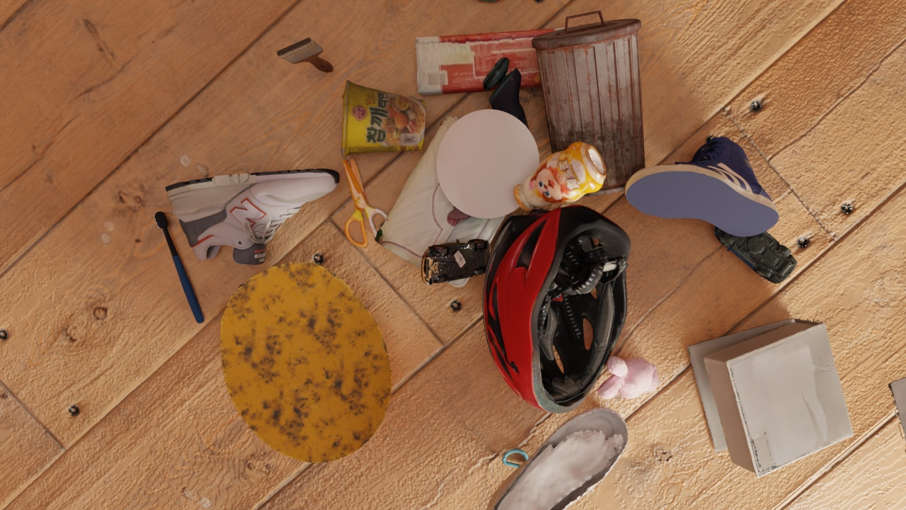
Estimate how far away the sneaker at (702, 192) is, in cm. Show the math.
Edges: (625, 197), (770, 197)
Physical size across the view ≈ 18.7 cm
Size in pixels = 770 − 625 = 145 px
Focal length ≈ 650 px
Depth = focal length × physical size / size in pixels = 650 × 18.7 / 145 = 83.8 cm
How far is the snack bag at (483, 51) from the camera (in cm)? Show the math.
Edges: (415, 40), (558, 29)
Physical size across the view ≈ 19.5 cm
Size in pixels = √((558 − 415)² + (40 − 29)²) = 143 px
Depth = focal length × physical size / size in pixels = 650 × 19.5 / 143 = 88.6 cm
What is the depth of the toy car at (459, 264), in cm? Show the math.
Edges: (421, 266), (489, 254)
Physical size across the view ≈ 8.7 cm
Size in pixels = √((489 − 421)² + (266 − 254)²) = 69 px
Depth = focal length × physical size / size in pixels = 650 × 8.7 / 69 = 82.0 cm
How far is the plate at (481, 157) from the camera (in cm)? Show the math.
Edges: (487, 108), (487, 218)
Physical size across the view ≈ 13.8 cm
Size in pixels = 218 − 108 = 110 px
Depth = focal length × physical size / size in pixels = 650 × 13.8 / 110 = 81.5 cm
